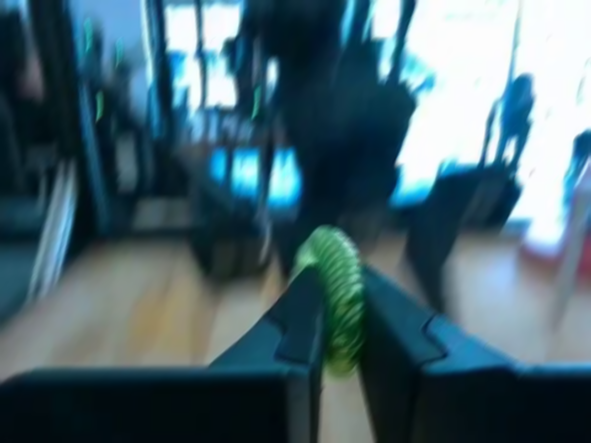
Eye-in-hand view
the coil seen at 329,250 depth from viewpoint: 3.8 inches
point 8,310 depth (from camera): 15.0 inches
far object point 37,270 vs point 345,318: point 37,270
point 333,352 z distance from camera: 3.2 inches
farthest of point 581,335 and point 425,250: point 581,335
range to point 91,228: 20.8 inches
